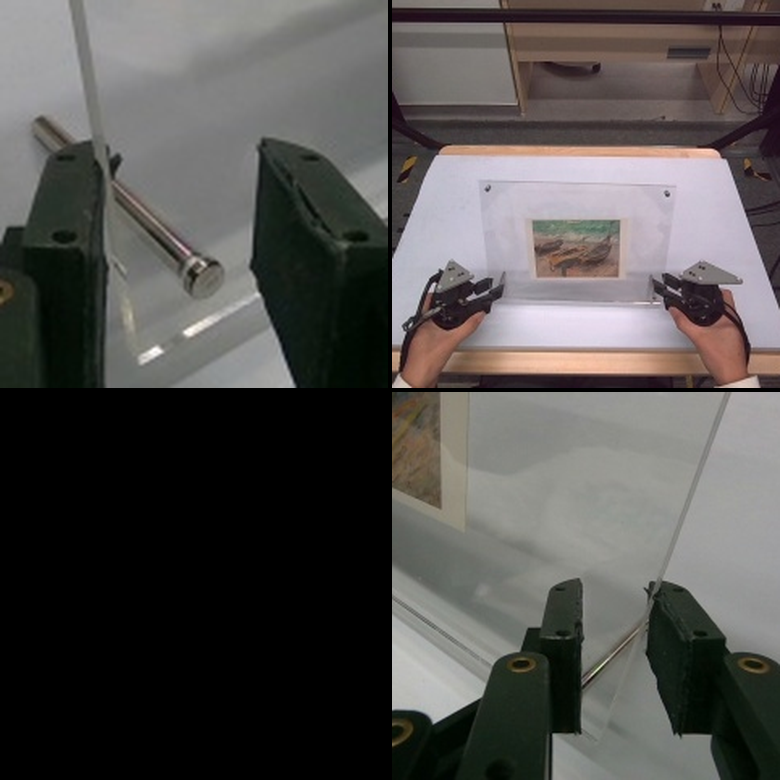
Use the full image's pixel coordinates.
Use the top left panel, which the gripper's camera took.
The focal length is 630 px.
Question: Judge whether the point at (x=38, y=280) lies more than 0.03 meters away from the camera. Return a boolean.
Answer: True

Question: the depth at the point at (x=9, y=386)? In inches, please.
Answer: Roughly 2.2 inches.

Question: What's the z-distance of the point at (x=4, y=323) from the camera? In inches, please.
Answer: 2.5 inches.

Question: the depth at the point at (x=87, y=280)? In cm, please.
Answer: Its depth is about 7.5 centimeters.

